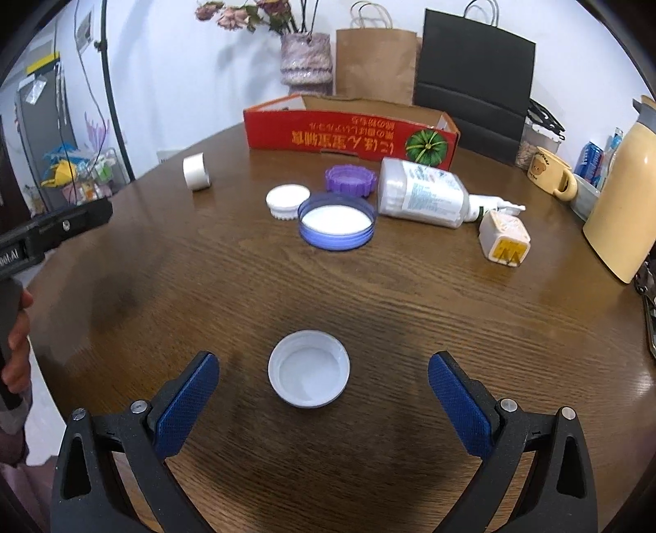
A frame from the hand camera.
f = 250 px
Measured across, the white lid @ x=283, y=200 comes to 34 mm.
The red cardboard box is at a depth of 290 mm.
